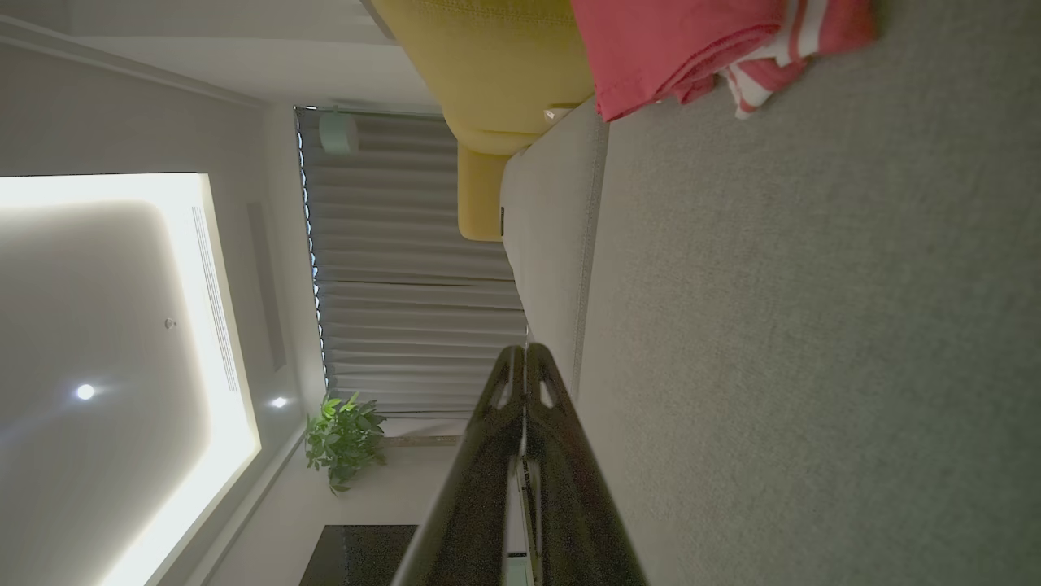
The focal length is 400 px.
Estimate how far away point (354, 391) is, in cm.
429.9
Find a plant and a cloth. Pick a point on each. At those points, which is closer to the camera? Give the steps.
Plant: at (345, 434), depth ≈ 337.9 cm
Cloth: at (663, 43), depth ≈ 17.4 cm
Depths: 17.4 < 337.9
Closer: cloth
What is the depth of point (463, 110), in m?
1.123
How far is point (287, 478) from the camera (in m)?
3.340
